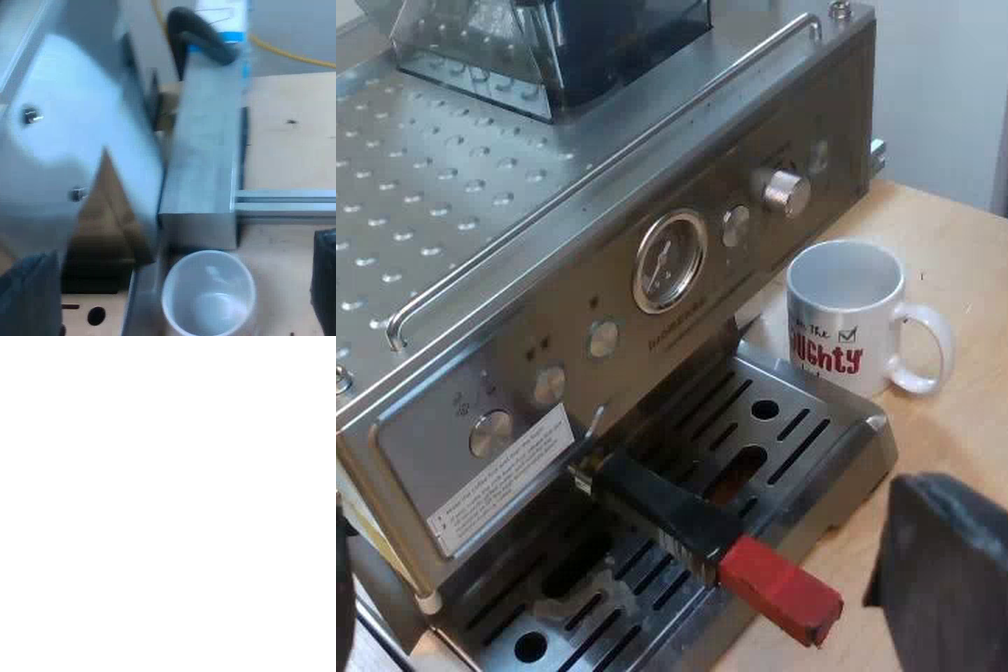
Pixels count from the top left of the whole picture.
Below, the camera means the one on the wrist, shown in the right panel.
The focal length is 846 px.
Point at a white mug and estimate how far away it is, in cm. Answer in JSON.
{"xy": [853, 318], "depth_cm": 58.0}
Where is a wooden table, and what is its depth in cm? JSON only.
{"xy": [973, 420], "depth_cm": 60.9}
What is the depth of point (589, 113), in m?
0.365
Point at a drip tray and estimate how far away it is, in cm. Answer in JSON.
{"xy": [805, 434], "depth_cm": 55.5}
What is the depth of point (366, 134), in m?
0.386
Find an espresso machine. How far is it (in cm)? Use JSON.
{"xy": [483, 238], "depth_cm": 31.3}
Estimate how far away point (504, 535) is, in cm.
53.1
